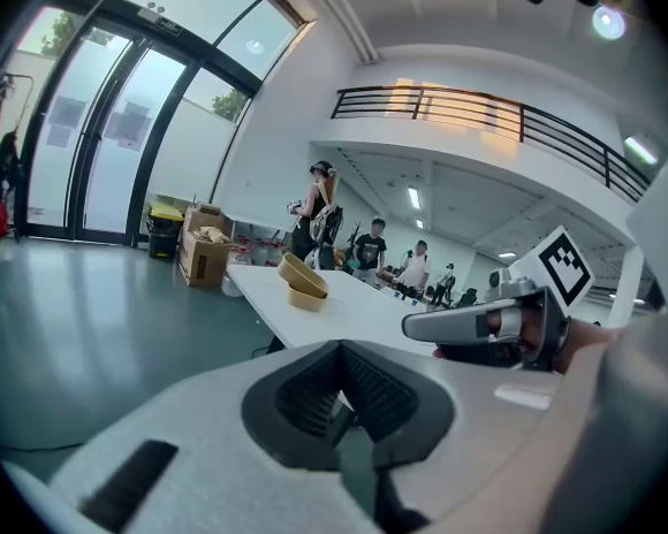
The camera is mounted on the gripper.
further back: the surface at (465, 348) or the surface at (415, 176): surface at (415, 176)
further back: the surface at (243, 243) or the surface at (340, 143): surface at (340, 143)
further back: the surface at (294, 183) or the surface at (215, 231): surface at (294, 183)
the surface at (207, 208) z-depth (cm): 170
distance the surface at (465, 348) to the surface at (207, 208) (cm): 236
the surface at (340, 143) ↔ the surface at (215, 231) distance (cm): 235
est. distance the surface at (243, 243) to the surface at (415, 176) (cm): 336
